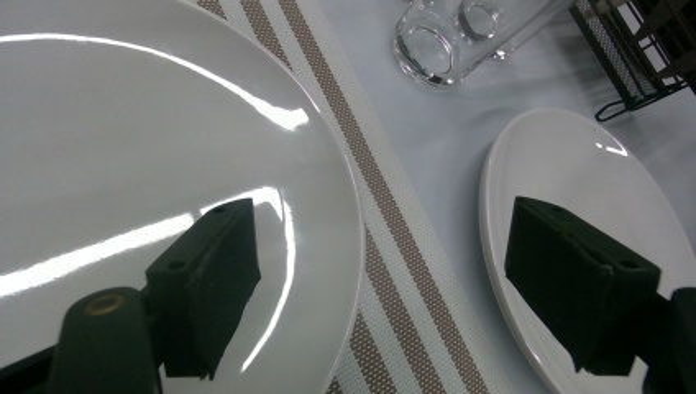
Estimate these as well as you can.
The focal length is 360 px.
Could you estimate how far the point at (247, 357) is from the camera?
13.0 centimetres.
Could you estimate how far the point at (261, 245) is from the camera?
15.0 centimetres.
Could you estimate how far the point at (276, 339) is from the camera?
13.4 centimetres.
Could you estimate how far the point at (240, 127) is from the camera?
16.3 centimetres.
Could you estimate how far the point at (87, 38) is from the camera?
14.6 centimetres.
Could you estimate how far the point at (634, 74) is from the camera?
29.4 centimetres.
